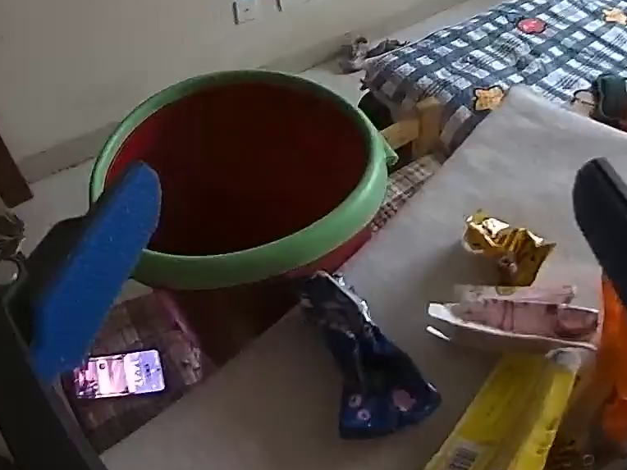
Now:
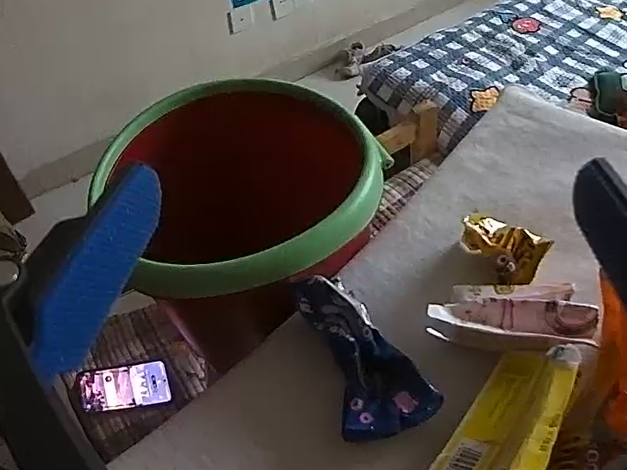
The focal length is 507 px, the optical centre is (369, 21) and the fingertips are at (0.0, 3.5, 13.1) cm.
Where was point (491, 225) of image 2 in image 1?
[495, 225]
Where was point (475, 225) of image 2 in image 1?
[478, 224]
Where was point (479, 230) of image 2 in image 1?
[482, 229]
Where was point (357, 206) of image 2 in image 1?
[360, 201]
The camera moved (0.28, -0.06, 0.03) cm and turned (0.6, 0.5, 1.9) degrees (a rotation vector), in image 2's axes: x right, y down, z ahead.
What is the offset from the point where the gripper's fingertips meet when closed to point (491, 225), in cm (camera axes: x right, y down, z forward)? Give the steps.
Same point in image 1: (495, 225)
Lens distortion: too large to triangulate
Depth ≈ 32.6 cm
Right of the camera ≈ 8.5 cm
Down from the camera ≈ 14.2 cm
From the fingertips = (right, down, depth) − fingertips = (8.5, 14.2, 32.6) − (0.0, 3.5, 13.1) = (8.5, 10.7, 19.5) cm
Between the fingers? no
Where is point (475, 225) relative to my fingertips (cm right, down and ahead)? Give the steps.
Same point in image 1: (478, 224)
Lens distortion: too large to triangulate
Depth ≈ 32.1 cm
Right of the camera ≈ 7.2 cm
Down from the camera ≈ 13.9 cm
From the fingertips = (right, down, depth) − fingertips = (7.2, 13.9, 32.1) − (0.0, 3.5, 13.1) = (7.2, 10.4, 19.0) cm
Between the fingers? no
